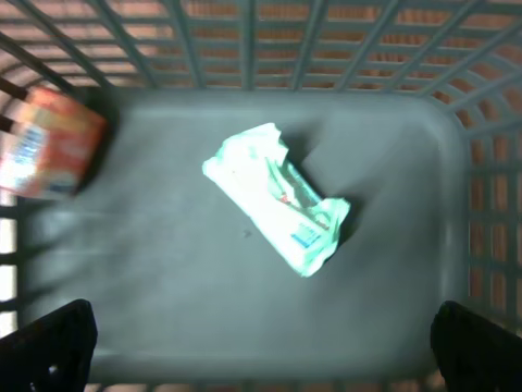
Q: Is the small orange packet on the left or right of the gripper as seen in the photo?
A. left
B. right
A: A.
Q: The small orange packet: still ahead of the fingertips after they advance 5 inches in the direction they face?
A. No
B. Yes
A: B.
